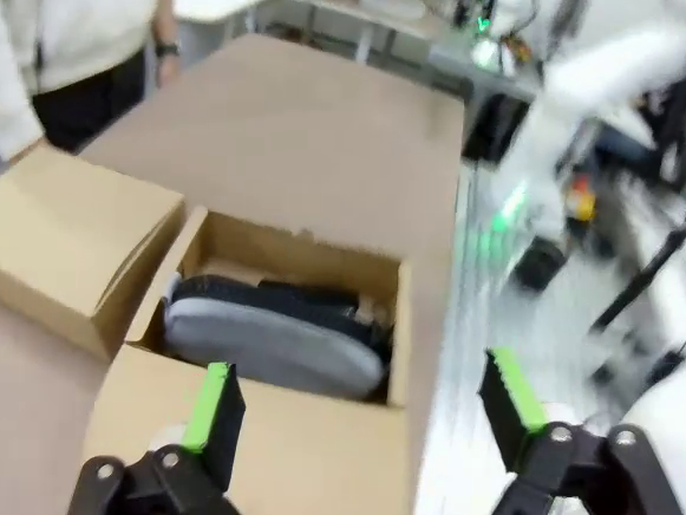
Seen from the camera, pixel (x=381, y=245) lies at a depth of 59.0cm.
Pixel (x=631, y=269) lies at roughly 88.2cm from the camera.
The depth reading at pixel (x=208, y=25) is 116.0cm.
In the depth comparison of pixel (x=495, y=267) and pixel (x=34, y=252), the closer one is pixel (x=34, y=252).
